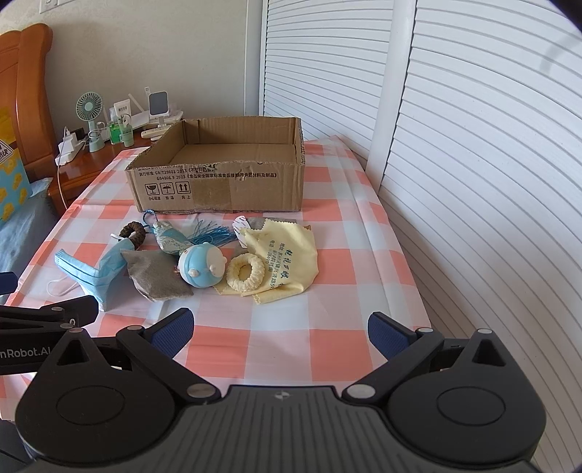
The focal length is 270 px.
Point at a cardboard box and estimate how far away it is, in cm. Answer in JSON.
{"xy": [231, 163], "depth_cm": 33.1}
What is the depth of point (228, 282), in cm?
28.2
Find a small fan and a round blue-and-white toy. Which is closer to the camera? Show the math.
Small fan: at (90, 106), depth ~ 64.5 cm
Round blue-and-white toy: at (203, 263), depth ~ 26.0 cm
Comparison: 26.0 < 64.5
Answer: round blue-and-white toy
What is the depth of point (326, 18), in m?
0.502
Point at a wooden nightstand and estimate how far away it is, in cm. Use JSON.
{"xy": [77, 173], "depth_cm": 62.3}
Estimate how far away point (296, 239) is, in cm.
33.1
